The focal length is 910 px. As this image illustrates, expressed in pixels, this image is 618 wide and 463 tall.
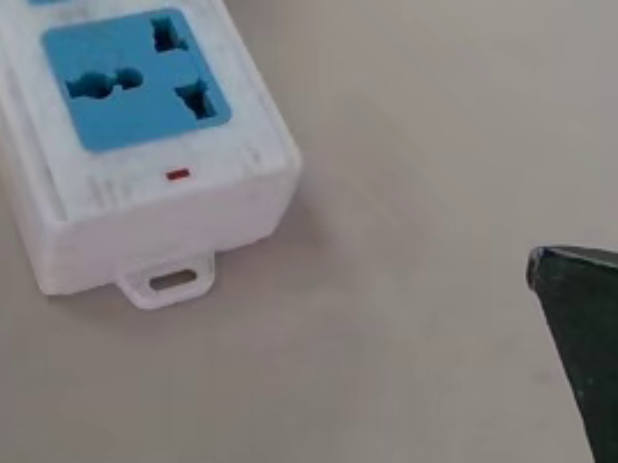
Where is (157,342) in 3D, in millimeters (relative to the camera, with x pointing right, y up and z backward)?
(-33, -24, -197)

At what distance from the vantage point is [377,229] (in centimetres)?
23.0

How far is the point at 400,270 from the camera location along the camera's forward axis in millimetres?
225

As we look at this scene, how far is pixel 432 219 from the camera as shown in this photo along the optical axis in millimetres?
236

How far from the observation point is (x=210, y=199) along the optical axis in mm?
191

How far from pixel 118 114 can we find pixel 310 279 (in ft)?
0.200

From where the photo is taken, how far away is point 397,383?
0.207 metres

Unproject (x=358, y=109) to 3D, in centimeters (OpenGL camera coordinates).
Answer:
(1.3, 3.3, -24.8)

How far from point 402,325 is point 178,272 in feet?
0.174

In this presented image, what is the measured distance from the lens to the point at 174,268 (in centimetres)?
20.7

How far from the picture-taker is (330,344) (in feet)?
0.685

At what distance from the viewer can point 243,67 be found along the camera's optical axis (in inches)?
8.07

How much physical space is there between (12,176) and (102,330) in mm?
39

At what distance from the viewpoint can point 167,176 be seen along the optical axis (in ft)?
0.606

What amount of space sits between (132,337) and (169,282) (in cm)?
1.6

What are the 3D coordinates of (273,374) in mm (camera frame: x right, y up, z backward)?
(-8, -31, -201)
